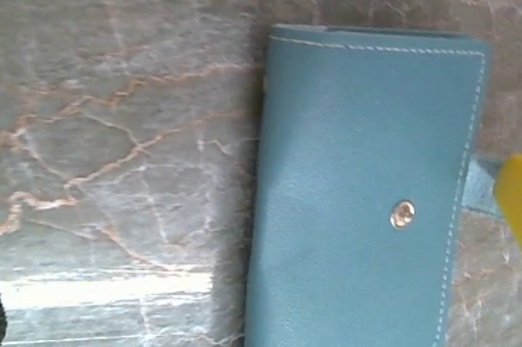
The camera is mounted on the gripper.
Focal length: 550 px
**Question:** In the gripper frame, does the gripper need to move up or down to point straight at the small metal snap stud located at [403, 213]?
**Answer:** It's down.

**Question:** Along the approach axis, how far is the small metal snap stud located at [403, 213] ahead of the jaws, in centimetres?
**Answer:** About 6.3 cm along the axis.

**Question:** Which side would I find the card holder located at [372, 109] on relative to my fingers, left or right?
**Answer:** Looks like right.

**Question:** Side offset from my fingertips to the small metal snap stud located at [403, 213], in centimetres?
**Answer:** My estimate is 4.0 cm right.

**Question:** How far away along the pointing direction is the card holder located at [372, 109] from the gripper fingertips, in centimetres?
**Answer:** About 6.3 cm, forward only.

